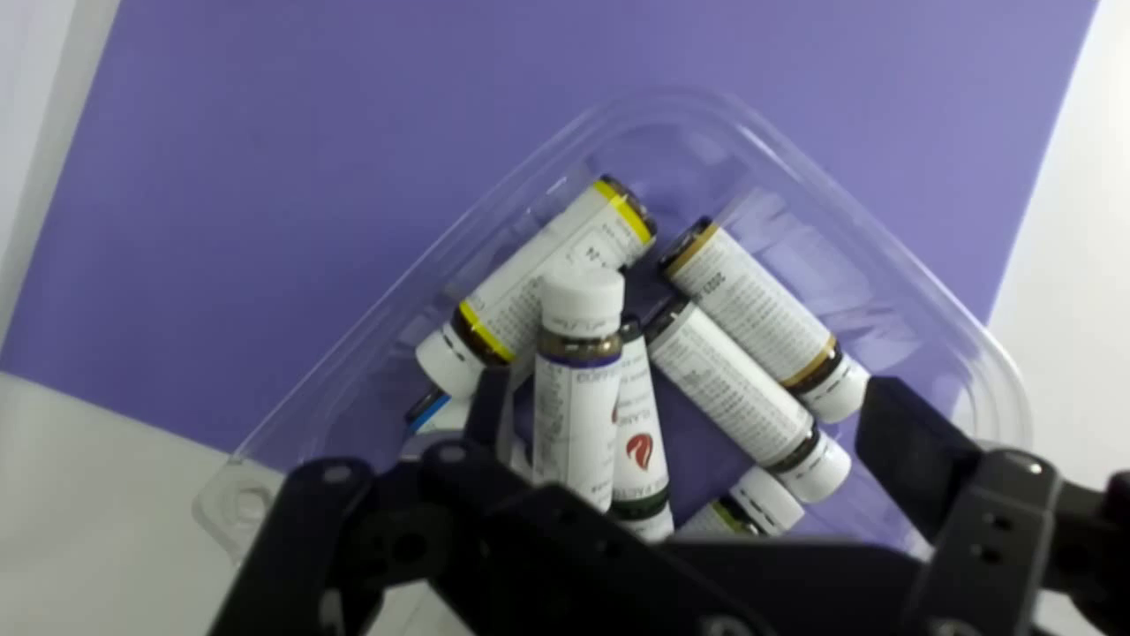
The distance from the camera to the white-capped bottle seen at (700, 359) comes out to 206 mm.
The span of the white-capped bottle seen at (700, 359) along its longest direction is 79 mm.
The real width of the white-capped bottle seen at (700, 359) is roughly 22 mm.
